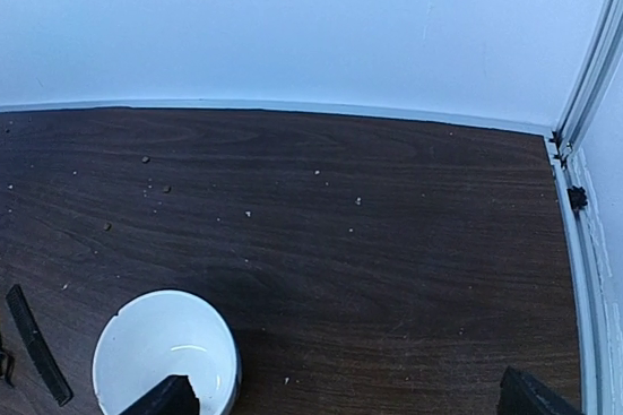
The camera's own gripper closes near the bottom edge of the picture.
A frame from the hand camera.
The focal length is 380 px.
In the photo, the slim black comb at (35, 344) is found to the left of the gripper.
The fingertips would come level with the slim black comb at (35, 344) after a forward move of 14.0 centimeters.
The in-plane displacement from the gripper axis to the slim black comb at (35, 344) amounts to 32.1 centimeters to the left and 17.2 centimeters down.
